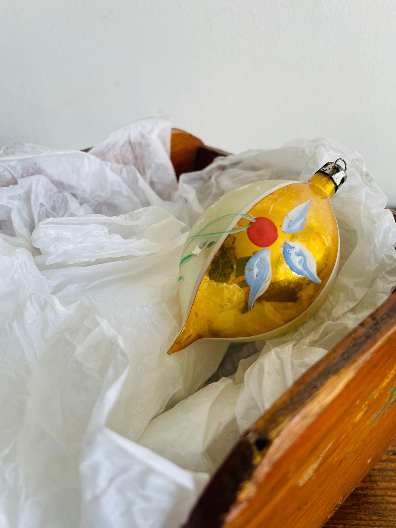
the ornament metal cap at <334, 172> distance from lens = 22.8 cm
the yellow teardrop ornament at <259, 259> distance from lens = 20.5 cm
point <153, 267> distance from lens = 25.6 cm
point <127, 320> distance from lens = 22.5 cm
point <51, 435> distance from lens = 18.9 cm
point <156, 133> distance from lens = 31.0 cm
